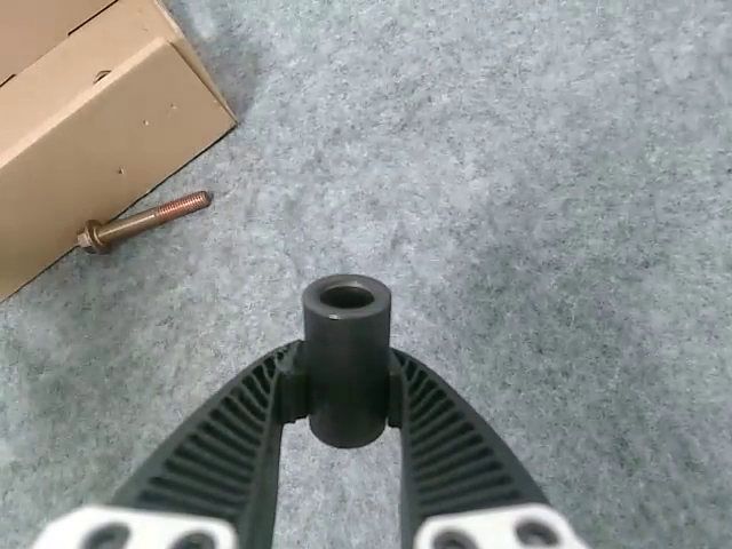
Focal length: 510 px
what length is the black sleeve
Round it. Write numbers in words. Four centimetres
Would a ruler show the black sleeve as wider than 3 centimetres? No
